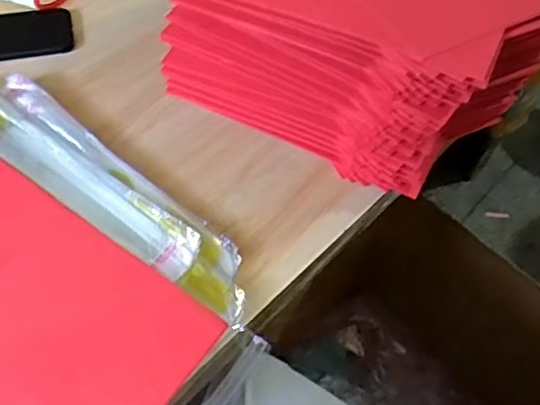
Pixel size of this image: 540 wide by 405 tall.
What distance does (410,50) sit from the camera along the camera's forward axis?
47.8 centimetres

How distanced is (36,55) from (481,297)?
753 mm

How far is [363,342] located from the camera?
4.272 ft

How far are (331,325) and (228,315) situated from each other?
79.7 cm

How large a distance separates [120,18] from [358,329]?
2.839ft

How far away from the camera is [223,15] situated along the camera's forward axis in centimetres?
55.2

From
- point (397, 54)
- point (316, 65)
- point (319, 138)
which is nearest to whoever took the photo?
point (397, 54)

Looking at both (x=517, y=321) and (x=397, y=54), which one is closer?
(x=397, y=54)

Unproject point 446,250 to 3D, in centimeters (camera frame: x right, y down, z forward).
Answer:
(28.9, 7.8, 98.8)

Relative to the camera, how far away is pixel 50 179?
569 mm

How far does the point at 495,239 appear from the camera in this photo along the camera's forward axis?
1536mm

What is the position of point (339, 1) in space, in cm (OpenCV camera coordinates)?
(6.4, -18.5, 54.0)

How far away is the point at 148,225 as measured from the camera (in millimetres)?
545

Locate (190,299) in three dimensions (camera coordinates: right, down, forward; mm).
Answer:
(-68, 82, 512)

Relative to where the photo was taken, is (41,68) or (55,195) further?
(41,68)

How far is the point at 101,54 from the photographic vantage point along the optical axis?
677 mm

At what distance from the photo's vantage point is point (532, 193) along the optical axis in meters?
1.543

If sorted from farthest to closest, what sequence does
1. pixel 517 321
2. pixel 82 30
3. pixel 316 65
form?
pixel 517 321
pixel 82 30
pixel 316 65

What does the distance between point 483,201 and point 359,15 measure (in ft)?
4.057

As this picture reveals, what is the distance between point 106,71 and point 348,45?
295 mm

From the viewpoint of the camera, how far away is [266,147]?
0.622 metres

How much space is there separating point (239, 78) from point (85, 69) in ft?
0.624

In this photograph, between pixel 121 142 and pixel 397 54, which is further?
pixel 121 142
